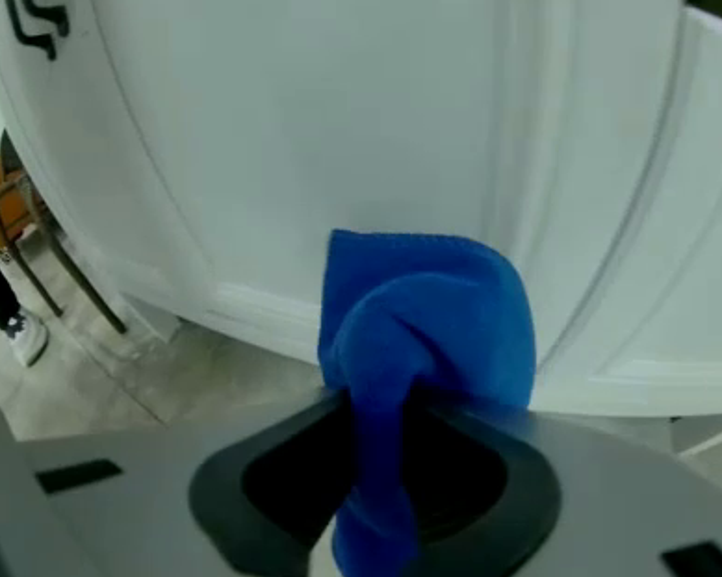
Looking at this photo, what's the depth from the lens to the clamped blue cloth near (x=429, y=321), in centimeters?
9.8 centimeters

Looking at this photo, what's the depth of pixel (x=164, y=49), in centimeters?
8.7 centimeters

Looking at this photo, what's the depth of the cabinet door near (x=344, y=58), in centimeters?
7.6 centimeters

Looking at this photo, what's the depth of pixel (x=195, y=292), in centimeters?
26.4 centimeters

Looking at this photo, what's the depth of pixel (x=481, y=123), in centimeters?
7.8 centimeters

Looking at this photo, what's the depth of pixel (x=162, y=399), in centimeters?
49.7 centimeters

